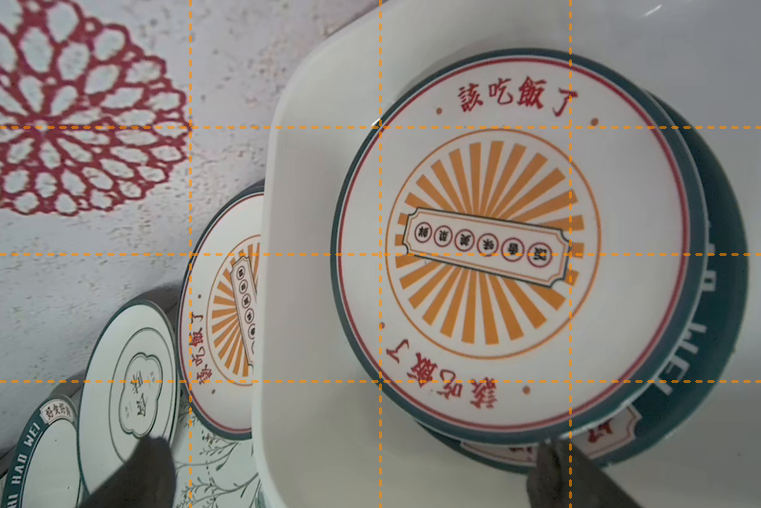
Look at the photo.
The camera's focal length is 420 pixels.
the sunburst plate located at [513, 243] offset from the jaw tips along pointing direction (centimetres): 12.0
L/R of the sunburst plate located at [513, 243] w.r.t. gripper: right
